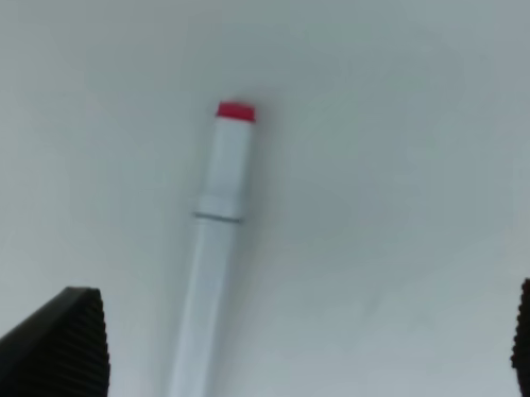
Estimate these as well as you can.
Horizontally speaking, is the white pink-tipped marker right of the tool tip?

no

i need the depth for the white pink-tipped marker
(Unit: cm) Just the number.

19.7

